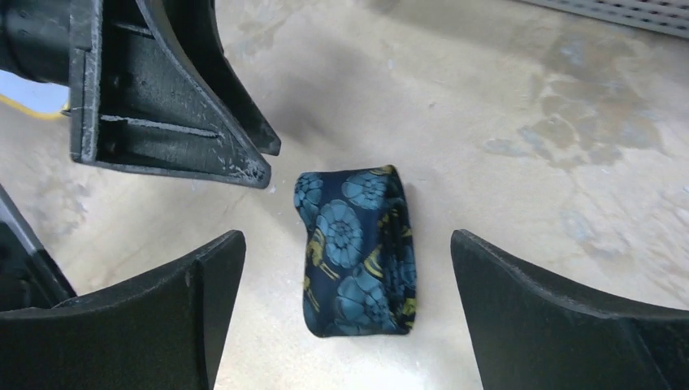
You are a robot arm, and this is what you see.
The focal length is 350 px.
[request] Of the spot at pixel [198, 358] and the spot at pixel [670, 99], which one is farther from the camera? Reply in plain English.
[reply] The spot at pixel [670, 99] is farther.
[request] Assess if the spot at pixel [491, 284] is at a larger distance from the camera than the spot at pixel [543, 64]. True or false?
[reply] false
[request] Let me know the depth of the spot at pixel [476, 118]. Reply in plain English.
[reply] Roughly 10.9 inches.
